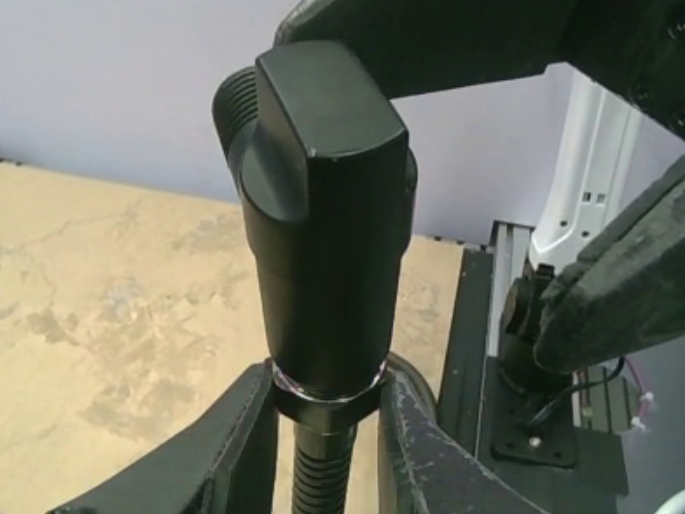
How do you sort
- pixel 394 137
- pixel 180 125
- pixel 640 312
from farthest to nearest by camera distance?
pixel 180 125 → pixel 394 137 → pixel 640 312

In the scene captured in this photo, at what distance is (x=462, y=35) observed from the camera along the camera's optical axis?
11.7 centimetres

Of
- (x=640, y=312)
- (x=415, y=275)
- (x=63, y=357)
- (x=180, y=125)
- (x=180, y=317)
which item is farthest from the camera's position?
(x=180, y=125)

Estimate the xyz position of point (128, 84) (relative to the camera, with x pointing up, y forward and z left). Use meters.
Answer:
(0.228, 0.912, 0.283)

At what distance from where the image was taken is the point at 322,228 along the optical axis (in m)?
0.102

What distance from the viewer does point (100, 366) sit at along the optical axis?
63.7cm

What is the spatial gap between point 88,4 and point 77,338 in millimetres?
449

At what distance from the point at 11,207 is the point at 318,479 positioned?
32.67 inches

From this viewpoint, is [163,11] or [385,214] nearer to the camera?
[385,214]

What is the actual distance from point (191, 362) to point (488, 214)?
1.442 ft

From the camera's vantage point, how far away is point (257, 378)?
129 mm

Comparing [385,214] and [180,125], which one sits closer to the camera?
[385,214]

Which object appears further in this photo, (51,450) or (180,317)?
(180,317)

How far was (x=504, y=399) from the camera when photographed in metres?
0.616

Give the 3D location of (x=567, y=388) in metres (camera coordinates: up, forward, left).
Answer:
(-0.121, 0.618, -0.207)

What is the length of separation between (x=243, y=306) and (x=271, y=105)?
0.638m

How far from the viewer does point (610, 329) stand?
72mm

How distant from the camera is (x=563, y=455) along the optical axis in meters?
0.565

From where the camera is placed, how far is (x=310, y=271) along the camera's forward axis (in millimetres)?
110

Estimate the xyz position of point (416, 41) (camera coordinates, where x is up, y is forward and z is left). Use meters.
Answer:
(0.035, 0.112, -0.012)

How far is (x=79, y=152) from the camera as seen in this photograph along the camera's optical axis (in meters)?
0.991

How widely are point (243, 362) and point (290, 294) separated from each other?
550 mm

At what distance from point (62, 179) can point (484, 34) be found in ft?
2.970
